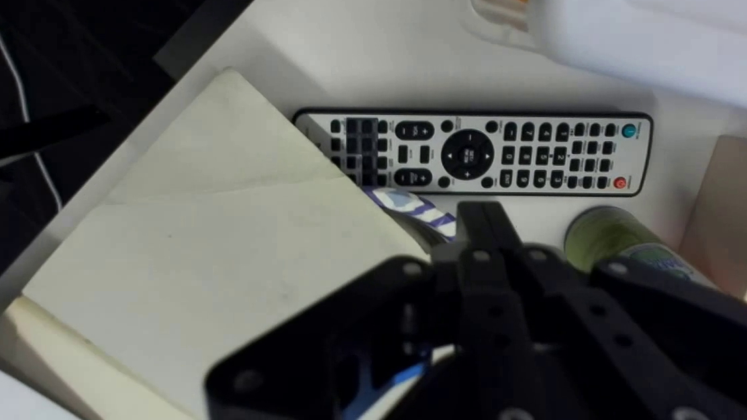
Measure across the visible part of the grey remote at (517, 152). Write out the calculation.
Physical size ≈ 18.8 cm
Edge pixels: (322, 151), (648, 154)
Size in the image = sqrt((648 - 322)^2 + (154 - 151)^2) = 326 px
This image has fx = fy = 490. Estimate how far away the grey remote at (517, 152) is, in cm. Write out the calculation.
Depth = focal length * physical size / size in the image = 490 * 18.8 / 326 = 28.3 cm
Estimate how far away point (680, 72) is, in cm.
16.6
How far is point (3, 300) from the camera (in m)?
0.31
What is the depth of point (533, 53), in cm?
27.8
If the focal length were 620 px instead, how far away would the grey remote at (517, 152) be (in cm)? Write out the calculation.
Depth = focal length * physical size / size in the image = 620 * 18.8 / 326 = 35.8 cm
